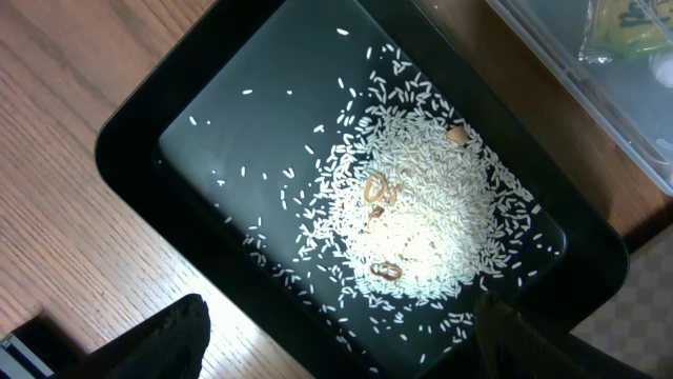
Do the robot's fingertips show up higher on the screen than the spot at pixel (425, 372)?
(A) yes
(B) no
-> (A)
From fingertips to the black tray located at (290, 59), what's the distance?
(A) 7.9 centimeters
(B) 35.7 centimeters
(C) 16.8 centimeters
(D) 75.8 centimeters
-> (C)
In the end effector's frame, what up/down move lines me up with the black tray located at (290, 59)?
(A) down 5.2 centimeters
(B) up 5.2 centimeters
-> (B)
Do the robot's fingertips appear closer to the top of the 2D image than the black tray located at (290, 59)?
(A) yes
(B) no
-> (B)
